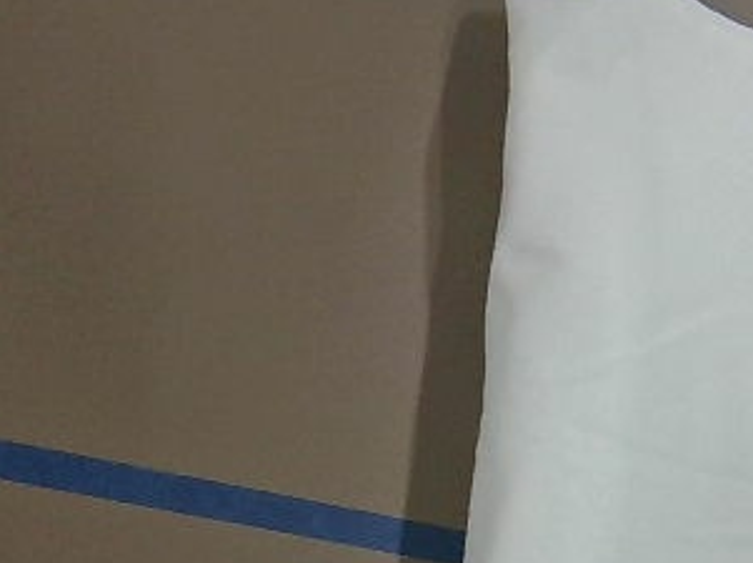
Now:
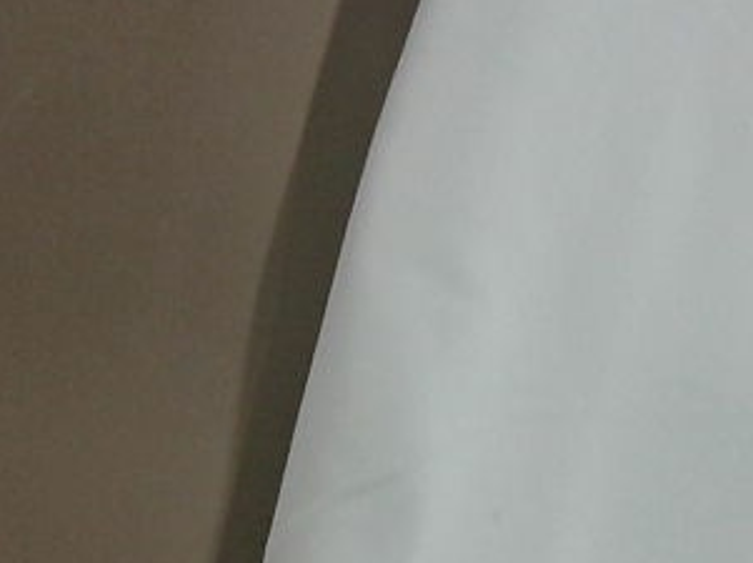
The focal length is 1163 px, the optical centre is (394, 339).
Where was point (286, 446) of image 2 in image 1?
out of view
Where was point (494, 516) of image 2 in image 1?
out of view
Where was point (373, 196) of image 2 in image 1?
out of view
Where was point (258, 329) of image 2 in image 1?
out of view
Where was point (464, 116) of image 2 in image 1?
out of view
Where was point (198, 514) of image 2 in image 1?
out of view
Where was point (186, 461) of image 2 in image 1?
out of view
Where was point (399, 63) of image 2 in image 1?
out of view
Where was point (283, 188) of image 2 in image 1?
out of view
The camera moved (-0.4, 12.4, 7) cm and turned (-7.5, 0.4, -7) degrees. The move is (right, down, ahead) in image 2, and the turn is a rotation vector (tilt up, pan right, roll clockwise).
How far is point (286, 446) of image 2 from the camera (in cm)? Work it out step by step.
Same point in image 1: out of view, so can't triangulate
Depth ≈ 24.3 cm
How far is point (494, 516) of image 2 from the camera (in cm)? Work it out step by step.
Same point in image 1: out of view, so can't triangulate
Depth ≈ 25.3 cm
